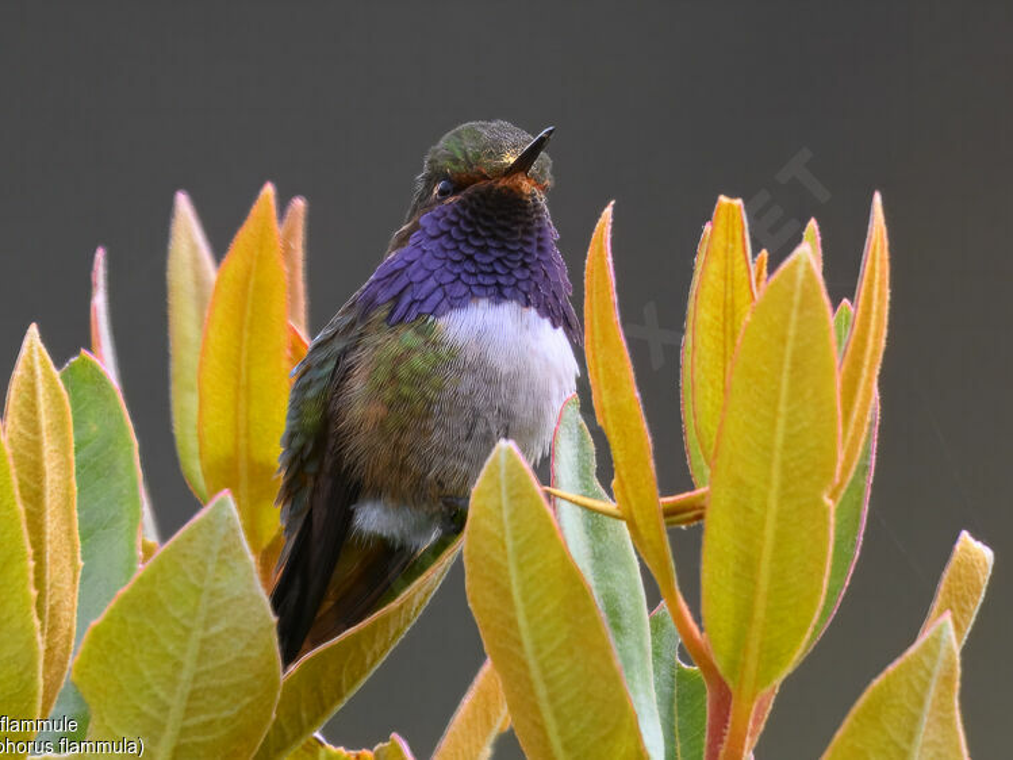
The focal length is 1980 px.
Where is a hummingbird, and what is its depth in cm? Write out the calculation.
Position in the image: (422, 380)
Opposite edges: (288, 664), (548, 129)
Span in pixels = sqrt((548 - 288)^2 + (664 - 129)^2) = 595 px
Actual span ≈ 6.4 cm
Distance = focal length * actual span / span in pixels = 1980 * 6.4 / 595 = 21.3 cm
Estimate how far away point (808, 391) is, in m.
0.142
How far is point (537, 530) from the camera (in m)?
0.144
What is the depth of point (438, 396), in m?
0.213
